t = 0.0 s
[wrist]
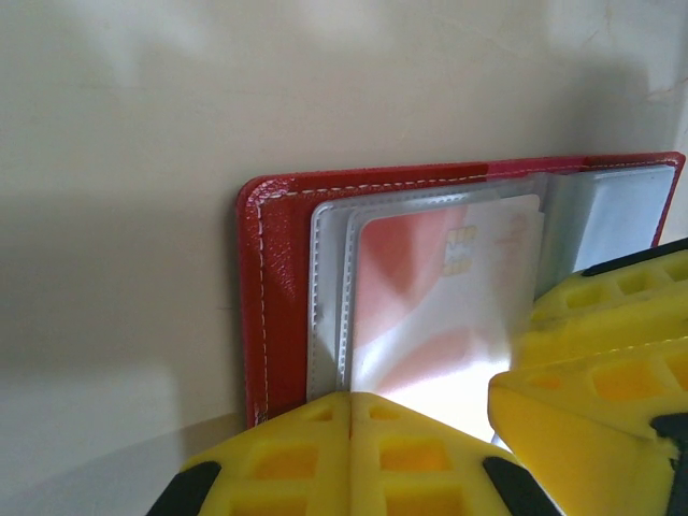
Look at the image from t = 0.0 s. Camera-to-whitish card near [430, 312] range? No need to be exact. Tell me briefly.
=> Depth: 10 cm.
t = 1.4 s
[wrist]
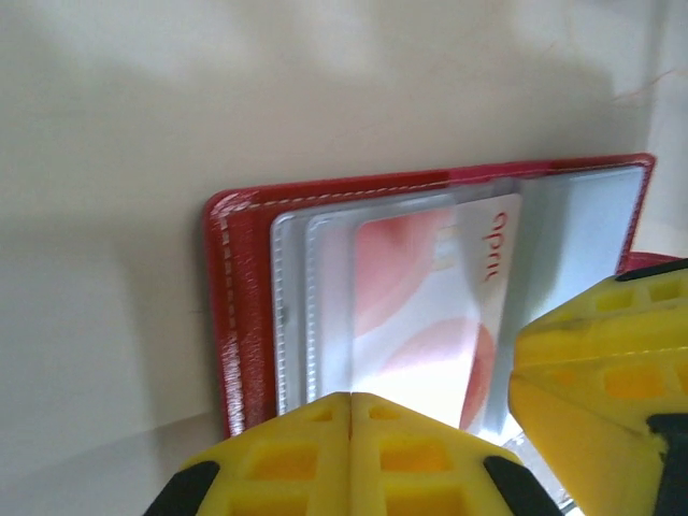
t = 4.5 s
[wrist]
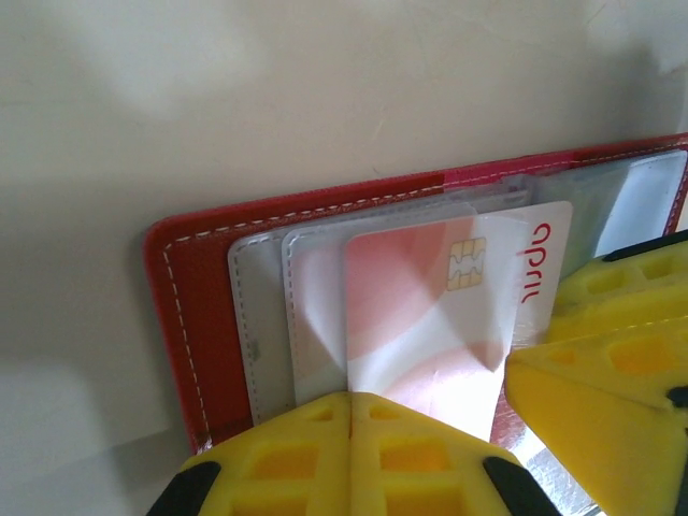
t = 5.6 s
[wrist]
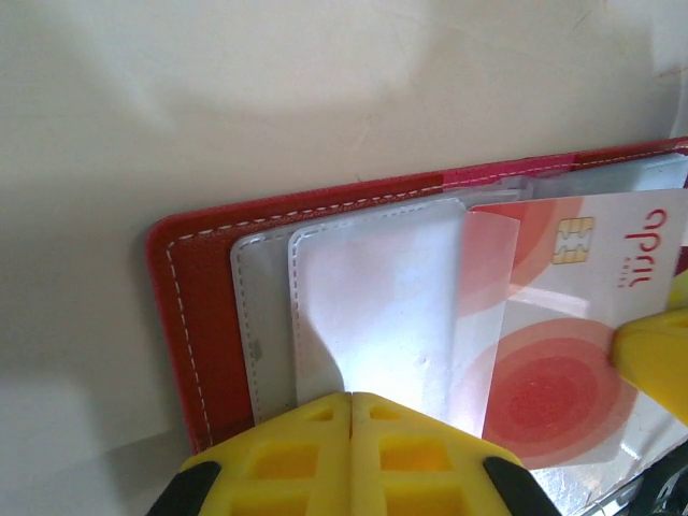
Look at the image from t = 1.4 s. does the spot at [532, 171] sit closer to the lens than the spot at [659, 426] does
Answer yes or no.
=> No
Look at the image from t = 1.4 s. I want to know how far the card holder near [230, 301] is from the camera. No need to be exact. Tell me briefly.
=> Somewhere near 8 cm.
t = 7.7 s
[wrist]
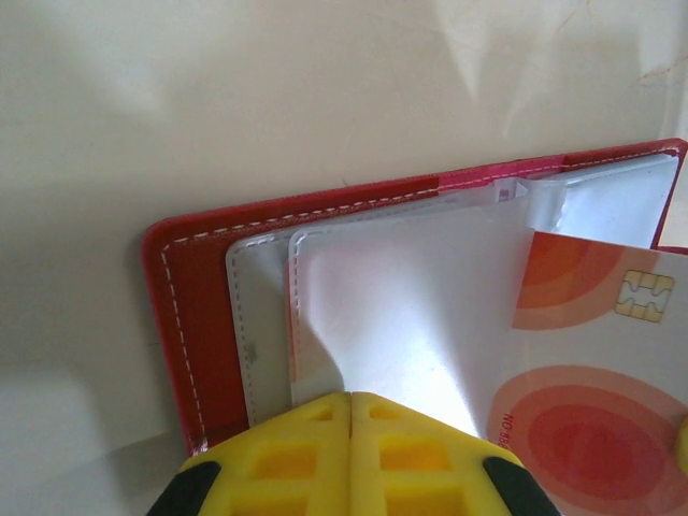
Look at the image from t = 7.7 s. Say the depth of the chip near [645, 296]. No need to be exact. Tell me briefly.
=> About 9 cm from the camera.
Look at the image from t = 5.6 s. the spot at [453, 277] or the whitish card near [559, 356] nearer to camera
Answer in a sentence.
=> The spot at [453, 277] sits closer.
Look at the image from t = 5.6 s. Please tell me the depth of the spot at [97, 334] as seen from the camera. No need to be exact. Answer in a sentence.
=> The camera is 7 cm from the spot at [97, 334].
